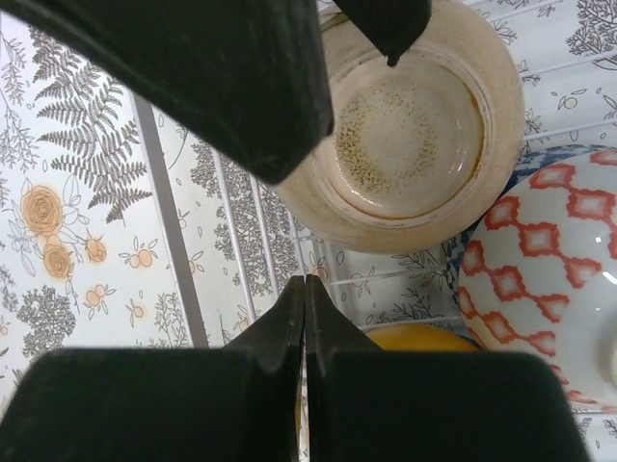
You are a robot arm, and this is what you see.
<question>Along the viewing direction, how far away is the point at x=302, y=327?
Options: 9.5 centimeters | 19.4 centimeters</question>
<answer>9.5 centimeters</answer>
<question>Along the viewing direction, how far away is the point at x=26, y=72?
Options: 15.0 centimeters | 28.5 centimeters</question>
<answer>28.5 centimeters</answer>
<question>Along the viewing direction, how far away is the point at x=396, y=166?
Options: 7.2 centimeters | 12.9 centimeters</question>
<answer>12.9 centimeters</answer>
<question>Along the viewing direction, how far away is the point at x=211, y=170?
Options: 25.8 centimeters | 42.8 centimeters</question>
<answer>25.8 centimeters</answer>
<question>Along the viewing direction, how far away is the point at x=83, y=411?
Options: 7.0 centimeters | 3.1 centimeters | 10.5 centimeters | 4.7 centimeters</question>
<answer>3.1 centimeters</answer>
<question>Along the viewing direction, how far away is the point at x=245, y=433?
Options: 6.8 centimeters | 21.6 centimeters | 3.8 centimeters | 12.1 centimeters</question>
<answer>3.8 centimeters</answer>
